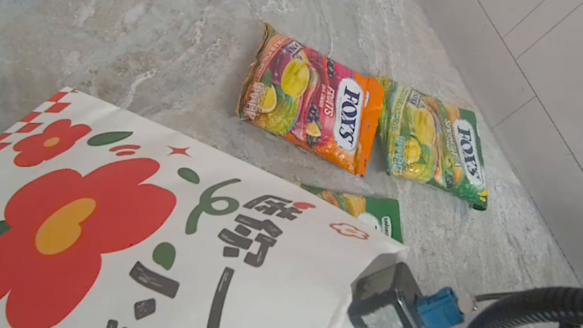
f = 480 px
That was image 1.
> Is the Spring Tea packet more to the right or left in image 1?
right
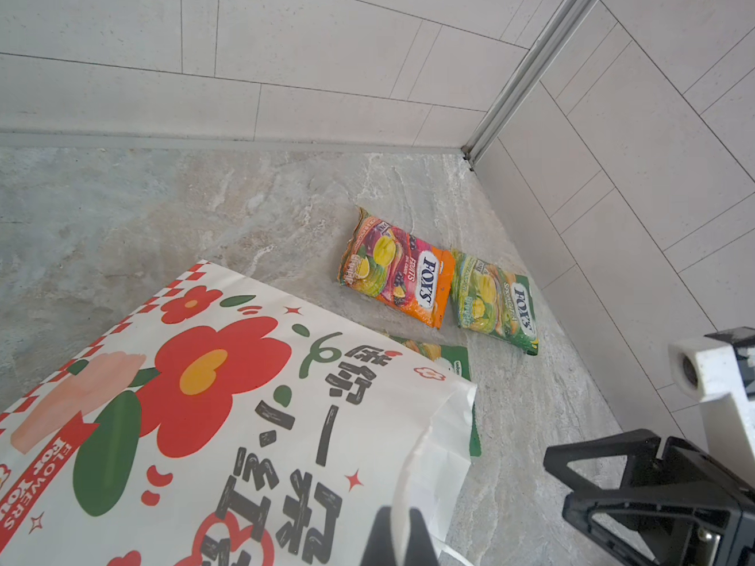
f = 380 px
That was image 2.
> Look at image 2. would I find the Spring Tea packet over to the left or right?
right
